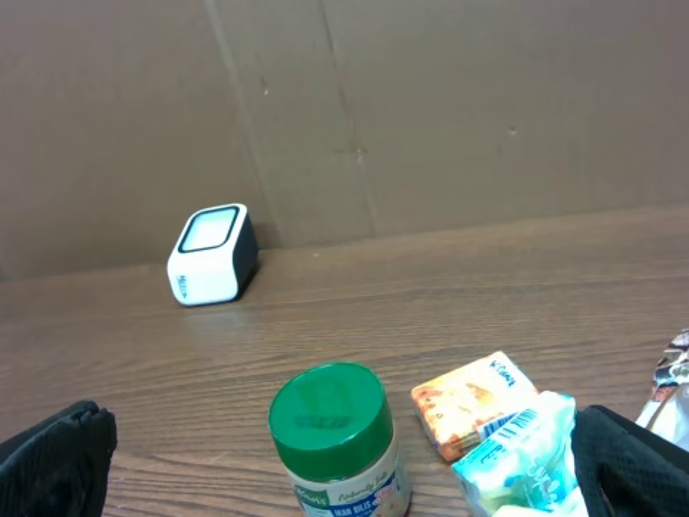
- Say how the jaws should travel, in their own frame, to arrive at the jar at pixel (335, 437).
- Left by 0.009 metres; down by 0.107 metres; forward by 0.101 metres
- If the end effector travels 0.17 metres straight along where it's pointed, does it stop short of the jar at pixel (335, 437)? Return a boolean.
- False
